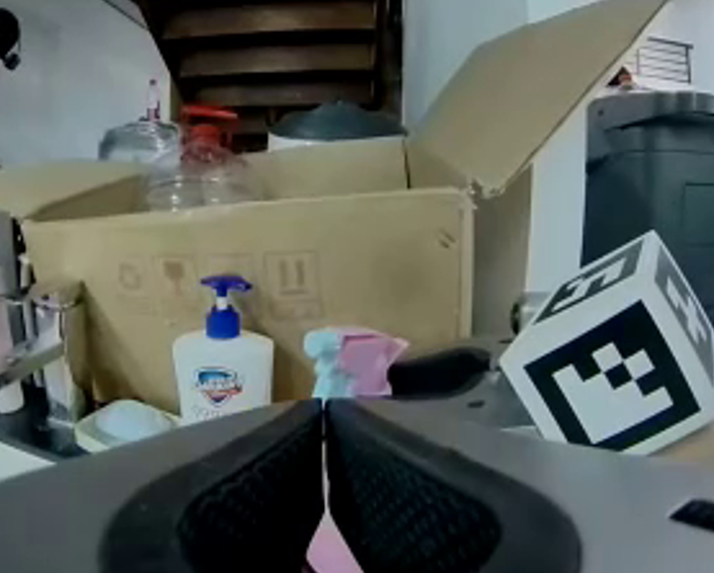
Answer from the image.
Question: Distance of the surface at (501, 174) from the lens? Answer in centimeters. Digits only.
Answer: 32.6

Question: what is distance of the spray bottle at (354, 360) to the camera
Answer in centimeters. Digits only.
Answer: 24.1

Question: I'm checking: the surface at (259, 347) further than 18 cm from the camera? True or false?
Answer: true

